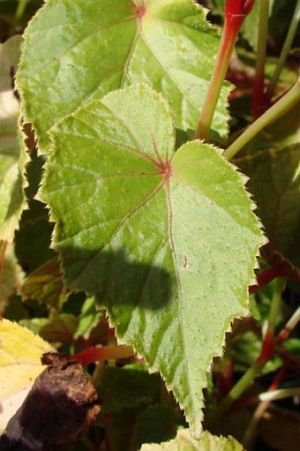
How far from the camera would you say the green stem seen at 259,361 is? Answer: Depth: 46.5 cm.
